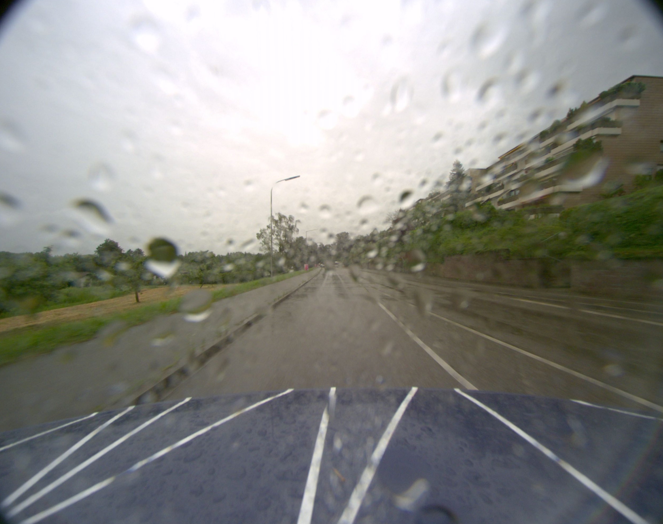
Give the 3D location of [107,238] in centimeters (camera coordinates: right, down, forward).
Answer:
(-6046, -628, 6595)

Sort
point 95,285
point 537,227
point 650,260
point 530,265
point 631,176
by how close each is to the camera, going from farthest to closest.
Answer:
point 95,285 → point 631,176 → point 537,227 → point 530,265 → point 650,260

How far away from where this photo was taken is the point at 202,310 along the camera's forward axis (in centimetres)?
820

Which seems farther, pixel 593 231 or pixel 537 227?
pixel 537 227

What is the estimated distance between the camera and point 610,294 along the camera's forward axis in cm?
885

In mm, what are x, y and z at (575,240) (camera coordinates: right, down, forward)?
(10364, -882, 10131)

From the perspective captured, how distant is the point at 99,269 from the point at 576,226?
8898cm

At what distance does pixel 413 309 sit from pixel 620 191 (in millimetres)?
25123

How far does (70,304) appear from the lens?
27.8 m

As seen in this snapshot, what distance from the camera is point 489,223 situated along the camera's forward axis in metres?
18.4

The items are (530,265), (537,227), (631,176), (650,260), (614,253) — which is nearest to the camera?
(650,260)

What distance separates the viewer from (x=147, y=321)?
6.46 meters

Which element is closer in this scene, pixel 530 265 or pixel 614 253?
pixel 614 253

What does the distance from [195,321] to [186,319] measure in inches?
15.2

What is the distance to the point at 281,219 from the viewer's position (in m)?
54.1

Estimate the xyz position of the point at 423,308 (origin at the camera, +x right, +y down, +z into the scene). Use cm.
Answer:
(327, 165, 846)

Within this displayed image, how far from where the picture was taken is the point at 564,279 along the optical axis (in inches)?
488

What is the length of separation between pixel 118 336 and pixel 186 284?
46.9m

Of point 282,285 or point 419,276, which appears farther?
point 419,276

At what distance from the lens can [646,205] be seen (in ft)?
26.1

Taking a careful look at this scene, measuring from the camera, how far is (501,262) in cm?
1414

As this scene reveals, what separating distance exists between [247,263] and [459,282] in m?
43.4

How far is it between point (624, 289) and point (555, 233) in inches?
329
